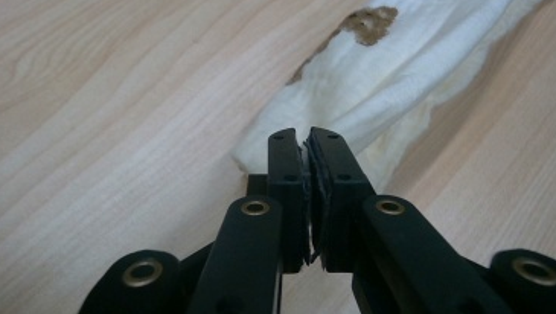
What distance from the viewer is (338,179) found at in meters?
0.086

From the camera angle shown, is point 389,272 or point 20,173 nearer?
point 389,272

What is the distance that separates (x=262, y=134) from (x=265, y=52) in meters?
0.060

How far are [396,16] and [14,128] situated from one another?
199 mm

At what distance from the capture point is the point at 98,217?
14.4 cm

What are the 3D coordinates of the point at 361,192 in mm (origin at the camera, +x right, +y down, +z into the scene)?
(21, 9, 83)

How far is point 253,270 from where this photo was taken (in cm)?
5.8

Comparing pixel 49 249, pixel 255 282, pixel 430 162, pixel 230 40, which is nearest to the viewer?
pixel 255 282

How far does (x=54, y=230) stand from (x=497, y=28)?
0.276 metres

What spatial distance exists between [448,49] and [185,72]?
137mm

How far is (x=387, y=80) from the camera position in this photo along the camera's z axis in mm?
158

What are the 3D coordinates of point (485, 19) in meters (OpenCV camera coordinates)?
(0.110, -0.073, 0.175)

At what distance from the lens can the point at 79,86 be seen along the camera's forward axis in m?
0.171

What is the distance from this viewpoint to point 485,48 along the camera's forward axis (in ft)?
0.679

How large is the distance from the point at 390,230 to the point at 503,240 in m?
0.125

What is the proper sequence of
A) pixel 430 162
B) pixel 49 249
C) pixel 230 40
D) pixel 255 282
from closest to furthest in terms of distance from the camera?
1. pixel 255 282
2. pixel 49 249
3. pixel 430 162
4. pixel 230 40

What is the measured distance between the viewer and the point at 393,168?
167 mm

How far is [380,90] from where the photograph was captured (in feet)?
0.508

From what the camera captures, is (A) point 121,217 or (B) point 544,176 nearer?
(A) point 121,217

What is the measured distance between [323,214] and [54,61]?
0.565 ft

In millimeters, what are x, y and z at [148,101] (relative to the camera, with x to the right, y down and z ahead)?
(-67, -29, 171)

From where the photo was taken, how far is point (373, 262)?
0.073 metres
